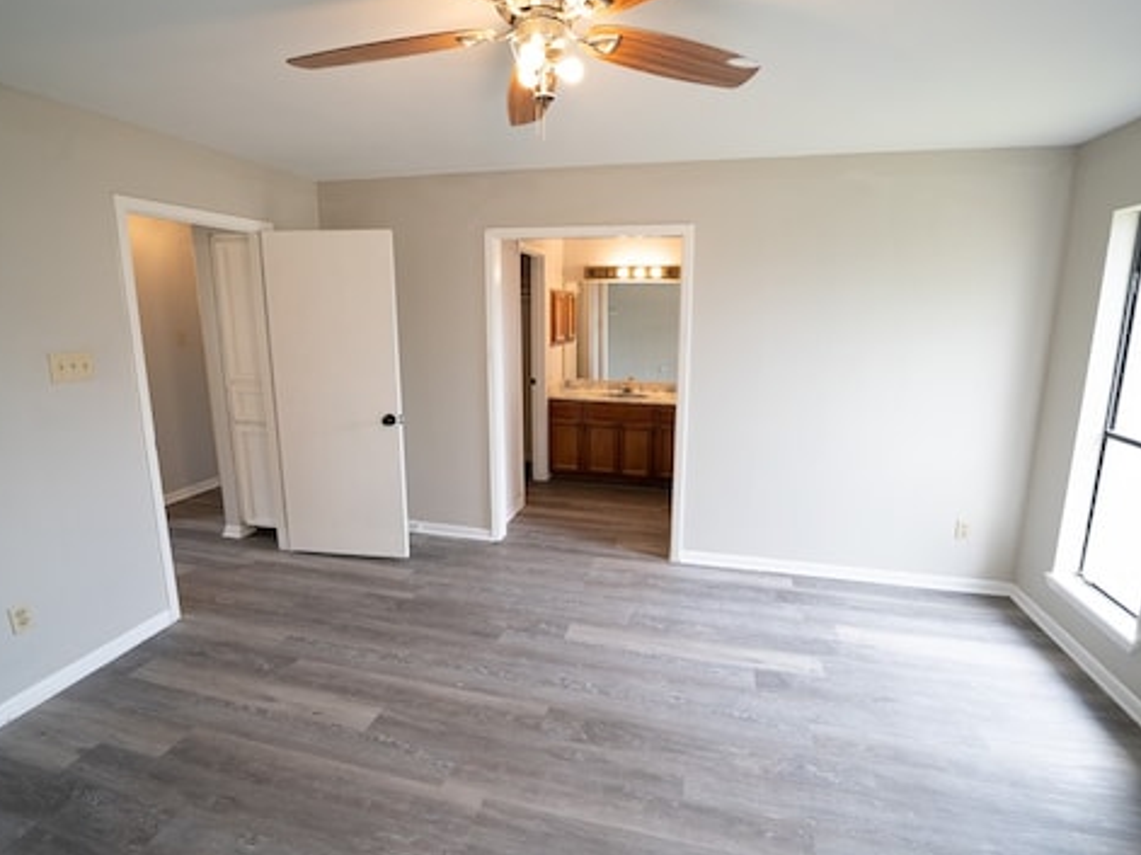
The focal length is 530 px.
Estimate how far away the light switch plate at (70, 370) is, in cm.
218.5
